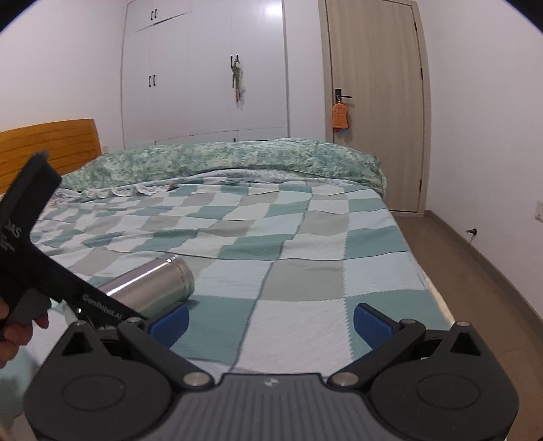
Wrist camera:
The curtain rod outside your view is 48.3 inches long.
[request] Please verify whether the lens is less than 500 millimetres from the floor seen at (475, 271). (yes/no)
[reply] No.
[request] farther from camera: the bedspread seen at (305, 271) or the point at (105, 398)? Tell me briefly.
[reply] The bedspread seen at (305, 271) is more distant.
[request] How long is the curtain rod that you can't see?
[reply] The curtain rod is 48.3 inches long.
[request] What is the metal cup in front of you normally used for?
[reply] Holding drinks
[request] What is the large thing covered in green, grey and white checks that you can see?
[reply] It is a bed with a checked cover on it.
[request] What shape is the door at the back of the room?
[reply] Tall rectangle
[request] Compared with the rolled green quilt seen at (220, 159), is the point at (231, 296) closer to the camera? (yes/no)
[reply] Yes.
